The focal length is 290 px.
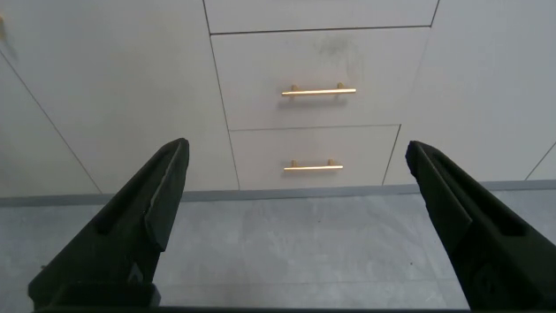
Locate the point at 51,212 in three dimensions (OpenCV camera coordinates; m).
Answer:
(-0.640, 0.159, 0.814)

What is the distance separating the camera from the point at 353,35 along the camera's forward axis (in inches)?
20.50

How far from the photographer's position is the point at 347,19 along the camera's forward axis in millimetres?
500

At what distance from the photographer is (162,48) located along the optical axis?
527mm

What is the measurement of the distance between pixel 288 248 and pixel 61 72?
0.617 m

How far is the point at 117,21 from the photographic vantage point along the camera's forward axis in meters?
0.491

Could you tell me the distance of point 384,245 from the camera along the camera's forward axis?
71.7cm

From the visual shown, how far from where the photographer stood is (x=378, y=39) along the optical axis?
20.72 inches

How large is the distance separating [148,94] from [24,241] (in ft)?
1.867

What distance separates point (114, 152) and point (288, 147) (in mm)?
432

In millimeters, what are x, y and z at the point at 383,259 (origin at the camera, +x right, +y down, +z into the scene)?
(253, 248, 695)

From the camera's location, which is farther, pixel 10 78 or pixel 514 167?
pixel 514 167

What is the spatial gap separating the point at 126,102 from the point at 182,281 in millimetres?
428

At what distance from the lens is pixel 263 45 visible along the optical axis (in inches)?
20.86

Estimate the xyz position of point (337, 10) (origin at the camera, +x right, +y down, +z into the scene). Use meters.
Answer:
(0.101, -0.250, 0.488)

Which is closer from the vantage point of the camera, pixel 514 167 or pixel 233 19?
pixel 233 19

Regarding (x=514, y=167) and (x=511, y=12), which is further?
(x=514, y=167)

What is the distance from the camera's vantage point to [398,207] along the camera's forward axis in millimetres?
781

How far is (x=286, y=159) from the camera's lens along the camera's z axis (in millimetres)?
753

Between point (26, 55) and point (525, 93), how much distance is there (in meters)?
1.010

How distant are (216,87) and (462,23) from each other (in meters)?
0.474
